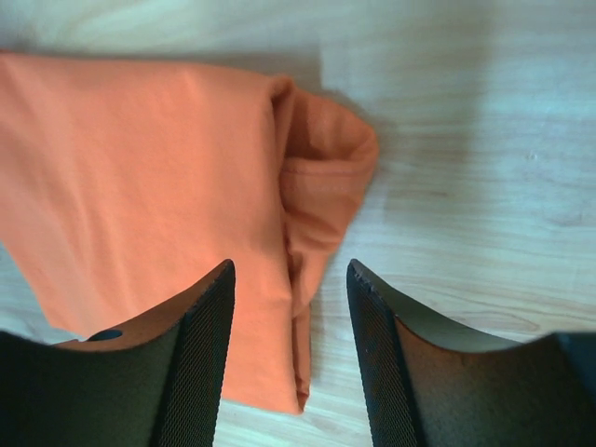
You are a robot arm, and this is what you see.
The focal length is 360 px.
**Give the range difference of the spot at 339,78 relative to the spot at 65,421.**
~101 millimeters

